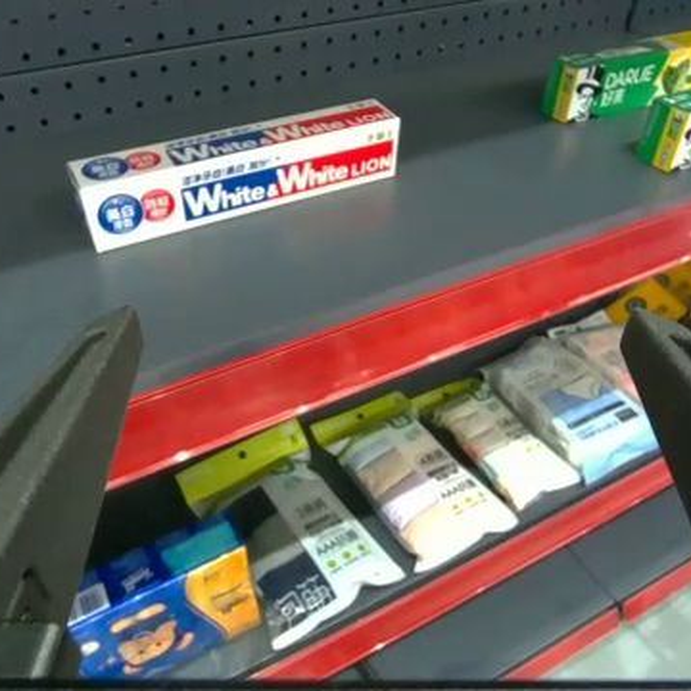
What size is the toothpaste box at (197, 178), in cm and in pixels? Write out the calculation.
Physical span ≈ 21.6 cm
Endpoints: (82, 208), (399, 128)
Span in the image = sqrt((399 - 82)^2 + (208 - 128)^2) = 327 px
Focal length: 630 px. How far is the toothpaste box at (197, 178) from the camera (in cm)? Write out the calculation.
Depth = focal length * physical span / span in the image = 630 * 21.6 / 327 = 41.6 cm
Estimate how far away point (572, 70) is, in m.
0.502
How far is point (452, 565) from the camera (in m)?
0.694
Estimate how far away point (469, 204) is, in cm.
42.6
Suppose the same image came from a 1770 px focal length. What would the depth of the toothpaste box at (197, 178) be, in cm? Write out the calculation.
Depth = focal length * physical span / span in the image = 1770 * 21.6 / 327 = 116.9 cm
